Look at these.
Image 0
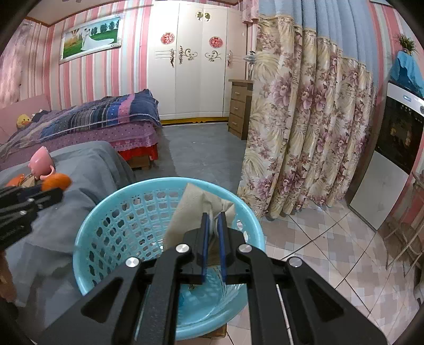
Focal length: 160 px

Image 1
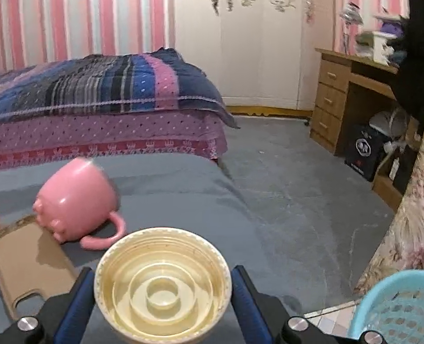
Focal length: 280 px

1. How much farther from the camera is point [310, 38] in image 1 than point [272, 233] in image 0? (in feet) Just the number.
5.1
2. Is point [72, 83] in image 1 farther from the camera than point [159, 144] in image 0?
no
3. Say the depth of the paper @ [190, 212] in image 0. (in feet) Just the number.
0.4
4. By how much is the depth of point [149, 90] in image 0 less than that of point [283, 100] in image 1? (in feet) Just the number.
1.8
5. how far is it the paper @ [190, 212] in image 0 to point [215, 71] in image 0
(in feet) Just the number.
8.8
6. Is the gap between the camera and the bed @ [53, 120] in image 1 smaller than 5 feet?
yes
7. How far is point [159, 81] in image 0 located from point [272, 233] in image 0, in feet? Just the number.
7.7
